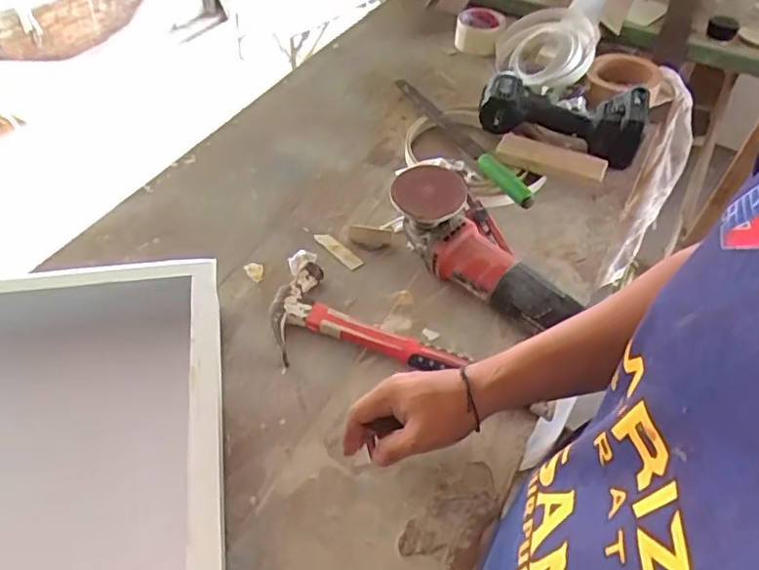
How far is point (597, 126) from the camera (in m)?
0.853
